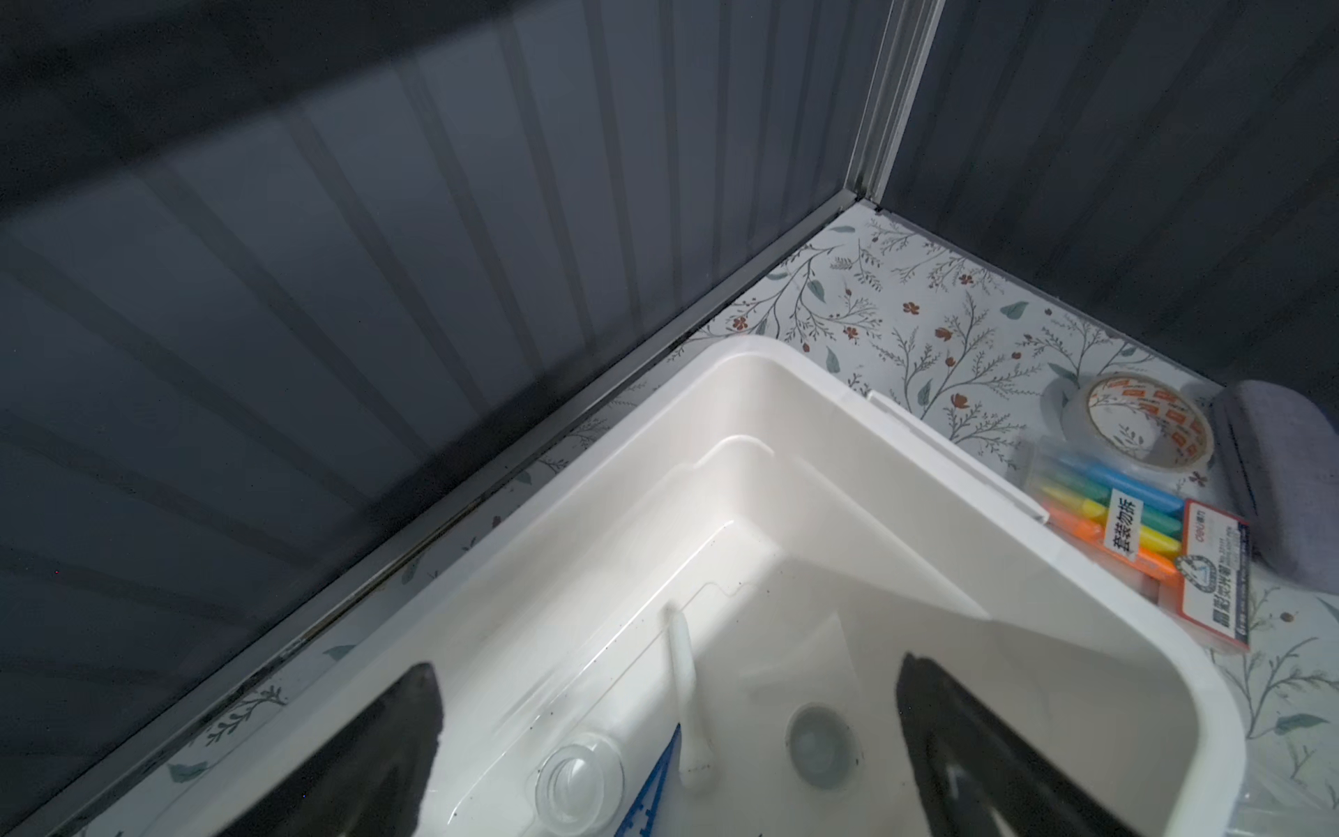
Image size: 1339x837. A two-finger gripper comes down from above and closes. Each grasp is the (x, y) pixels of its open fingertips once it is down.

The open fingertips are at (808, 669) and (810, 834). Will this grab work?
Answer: Yes

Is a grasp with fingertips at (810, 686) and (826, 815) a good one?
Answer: Yes

